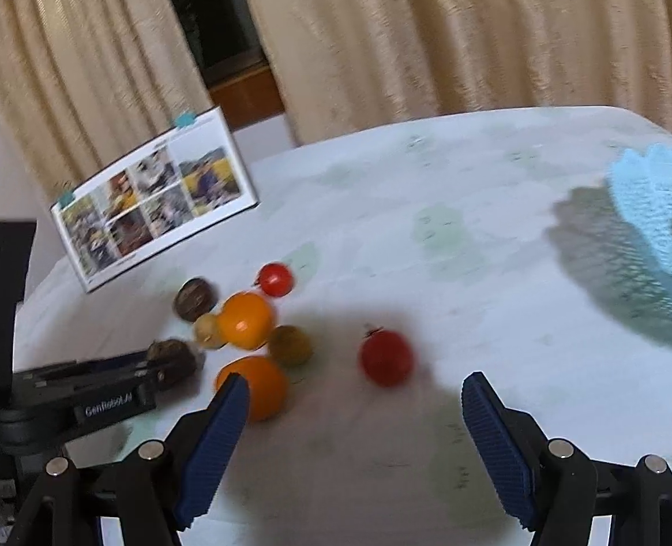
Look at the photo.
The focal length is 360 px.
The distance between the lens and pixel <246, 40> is 75.9 centimetres.
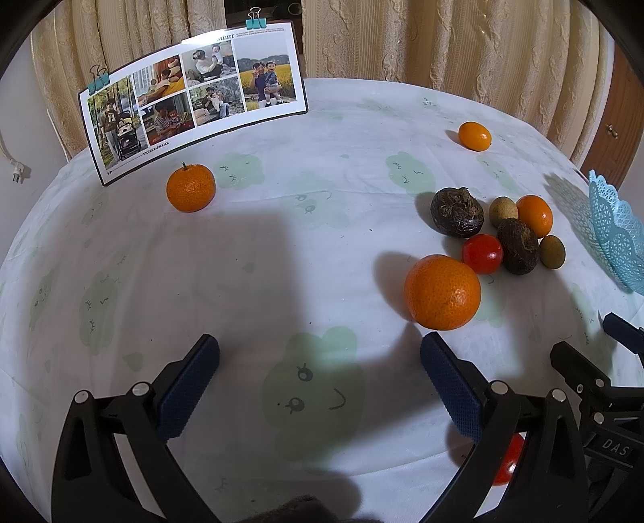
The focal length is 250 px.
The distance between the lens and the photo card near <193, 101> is 21.9 centimetres.
